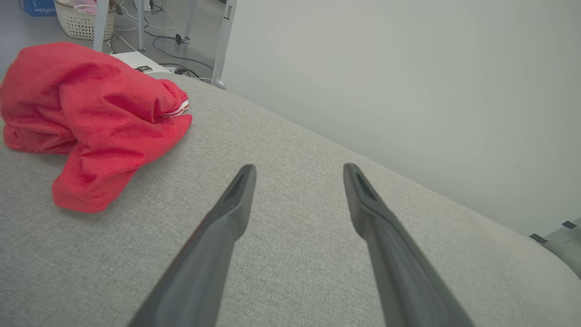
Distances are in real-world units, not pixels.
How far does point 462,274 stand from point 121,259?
40.8 cm

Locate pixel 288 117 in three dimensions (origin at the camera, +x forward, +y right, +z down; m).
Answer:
(0.703, -0.006, -0.123)

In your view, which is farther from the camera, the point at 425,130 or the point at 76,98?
the point at 425,130

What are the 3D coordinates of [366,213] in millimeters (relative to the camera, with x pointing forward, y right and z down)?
(77, 26, 20)

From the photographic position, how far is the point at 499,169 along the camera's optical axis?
1.992 ft

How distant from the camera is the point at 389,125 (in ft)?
2.060

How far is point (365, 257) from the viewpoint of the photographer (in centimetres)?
25.9

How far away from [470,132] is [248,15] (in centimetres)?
66.2

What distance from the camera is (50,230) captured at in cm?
17.1

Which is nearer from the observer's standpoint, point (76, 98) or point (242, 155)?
point (76, 98)

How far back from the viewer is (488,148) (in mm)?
586

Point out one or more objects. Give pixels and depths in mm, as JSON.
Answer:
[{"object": "garment", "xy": [91, 113], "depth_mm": 167}]

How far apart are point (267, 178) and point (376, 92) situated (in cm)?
44.1

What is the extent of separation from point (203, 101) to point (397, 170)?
592mm

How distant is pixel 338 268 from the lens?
0.238m

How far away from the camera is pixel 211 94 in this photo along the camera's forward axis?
1.364 ft

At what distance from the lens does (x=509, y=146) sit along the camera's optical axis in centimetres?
56.7

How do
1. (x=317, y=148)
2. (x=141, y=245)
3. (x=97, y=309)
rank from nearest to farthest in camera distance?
1. (x=97, y=309)
2. (x=141, y=245)
3. (x=317, y=148)
